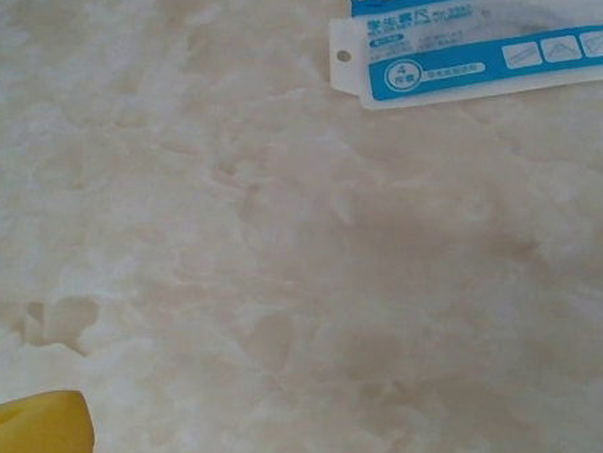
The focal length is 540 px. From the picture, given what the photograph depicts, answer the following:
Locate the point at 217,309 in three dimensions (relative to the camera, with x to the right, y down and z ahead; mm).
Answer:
(-38, 38, 252)

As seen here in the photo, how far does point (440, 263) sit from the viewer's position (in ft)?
0.775

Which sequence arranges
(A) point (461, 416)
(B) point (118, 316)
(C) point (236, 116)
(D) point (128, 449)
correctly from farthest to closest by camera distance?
(C) point (236, 116) > (B) point (118, 316) > (D) point (128, 449) > (A) point (461, 416)

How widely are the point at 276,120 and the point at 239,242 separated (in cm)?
7.5

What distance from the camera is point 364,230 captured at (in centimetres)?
25.2

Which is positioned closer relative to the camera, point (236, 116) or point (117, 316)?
point (117, 316)

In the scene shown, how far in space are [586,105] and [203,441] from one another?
0.239m

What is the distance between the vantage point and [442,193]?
25.2 cm

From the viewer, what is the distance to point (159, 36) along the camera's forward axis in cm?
35.0

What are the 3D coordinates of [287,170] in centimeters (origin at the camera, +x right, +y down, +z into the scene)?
(-0.7, -2.9, 27.9)

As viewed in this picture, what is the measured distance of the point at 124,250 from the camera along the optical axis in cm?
27.9

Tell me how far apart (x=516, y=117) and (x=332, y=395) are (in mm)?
163

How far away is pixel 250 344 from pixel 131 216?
9.9 centimetres

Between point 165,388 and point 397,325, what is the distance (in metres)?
0.105

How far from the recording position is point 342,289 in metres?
0.242

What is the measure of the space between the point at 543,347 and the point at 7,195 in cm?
29.1

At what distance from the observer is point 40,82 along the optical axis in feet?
1.161

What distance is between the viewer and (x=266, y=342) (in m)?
0.239

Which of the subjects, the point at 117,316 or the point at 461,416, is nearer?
the point at 461,416

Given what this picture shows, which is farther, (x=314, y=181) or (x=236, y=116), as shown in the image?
(x=236, y=116)

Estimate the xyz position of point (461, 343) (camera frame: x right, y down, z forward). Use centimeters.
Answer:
(6.7, 4.9, 21.8)

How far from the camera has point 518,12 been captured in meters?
0.289

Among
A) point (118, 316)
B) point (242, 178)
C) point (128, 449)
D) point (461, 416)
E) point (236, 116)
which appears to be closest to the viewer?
point (461, 416)
